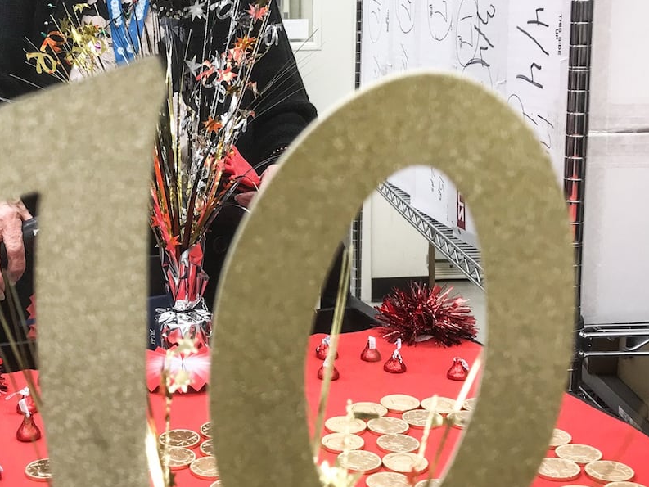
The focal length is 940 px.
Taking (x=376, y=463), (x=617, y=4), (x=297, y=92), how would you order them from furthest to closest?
(x=297, y=92)
(x=617, y=4)
(x=376, y=463)

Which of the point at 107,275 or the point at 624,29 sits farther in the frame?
the point at 624,29

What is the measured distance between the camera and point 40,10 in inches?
66.9

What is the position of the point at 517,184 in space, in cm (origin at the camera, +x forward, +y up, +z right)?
(51, 3, 10)

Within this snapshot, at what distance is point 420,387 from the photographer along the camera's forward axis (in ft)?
4.30

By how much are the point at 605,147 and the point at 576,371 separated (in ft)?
1.14

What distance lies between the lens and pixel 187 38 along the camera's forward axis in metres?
1.41

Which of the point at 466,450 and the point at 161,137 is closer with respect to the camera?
the point at 466,450

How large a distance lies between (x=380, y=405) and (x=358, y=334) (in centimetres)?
26

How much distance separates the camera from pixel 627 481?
107 cm

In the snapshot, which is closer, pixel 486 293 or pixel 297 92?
pixel 486 293

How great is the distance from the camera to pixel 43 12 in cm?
170

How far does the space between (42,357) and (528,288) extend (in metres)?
0.26

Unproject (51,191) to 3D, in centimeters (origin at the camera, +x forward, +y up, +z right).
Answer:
(44, 3, -13)

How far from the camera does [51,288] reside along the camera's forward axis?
45cm

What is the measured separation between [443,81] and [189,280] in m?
0.83

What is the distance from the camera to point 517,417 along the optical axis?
0.54 meters

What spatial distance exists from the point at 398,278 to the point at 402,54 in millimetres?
2120

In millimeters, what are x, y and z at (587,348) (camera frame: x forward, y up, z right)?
(1393, -145, 363)

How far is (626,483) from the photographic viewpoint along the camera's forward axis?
107 cm

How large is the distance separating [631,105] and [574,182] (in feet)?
0.46

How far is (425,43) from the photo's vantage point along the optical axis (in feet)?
6.23

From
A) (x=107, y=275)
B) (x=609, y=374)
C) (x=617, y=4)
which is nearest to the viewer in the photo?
(x=107, y=275)
